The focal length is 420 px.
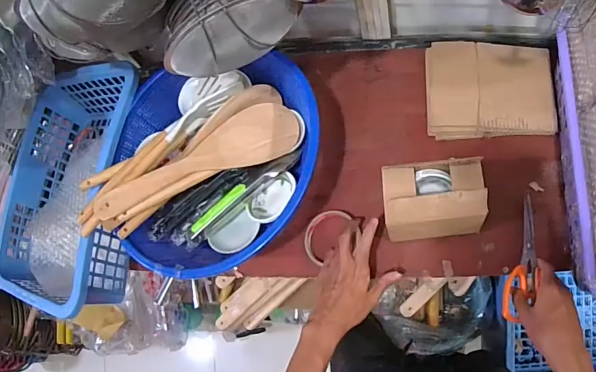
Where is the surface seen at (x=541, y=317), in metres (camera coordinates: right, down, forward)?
(0.276, 0.155, 0.412)

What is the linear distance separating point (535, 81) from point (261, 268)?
53.2 cm

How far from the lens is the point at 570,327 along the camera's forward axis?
1.277 ft

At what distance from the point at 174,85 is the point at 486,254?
0.55 m

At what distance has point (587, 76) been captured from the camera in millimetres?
429

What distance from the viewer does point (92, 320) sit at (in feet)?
3.23

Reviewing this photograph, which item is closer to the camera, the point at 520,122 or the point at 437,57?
the point at 520,122

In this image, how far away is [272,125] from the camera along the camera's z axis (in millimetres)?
622

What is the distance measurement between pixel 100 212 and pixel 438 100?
0.53 m

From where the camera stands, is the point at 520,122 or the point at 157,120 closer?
the point at 520,122

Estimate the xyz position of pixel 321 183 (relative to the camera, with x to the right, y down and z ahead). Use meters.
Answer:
(0.038, -0.004, 0.681)

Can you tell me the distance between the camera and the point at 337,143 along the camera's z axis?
68.0 cm

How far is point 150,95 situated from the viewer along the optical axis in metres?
0.65

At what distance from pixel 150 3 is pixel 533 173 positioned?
22.75 inches

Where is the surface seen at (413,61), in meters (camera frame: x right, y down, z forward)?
(0.193, -0.220, 0.693)

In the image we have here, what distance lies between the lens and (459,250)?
56.7cm

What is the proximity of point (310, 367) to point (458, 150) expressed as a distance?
0.40m

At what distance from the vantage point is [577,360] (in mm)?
367

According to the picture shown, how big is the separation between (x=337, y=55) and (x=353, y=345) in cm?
53.7

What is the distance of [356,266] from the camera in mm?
542
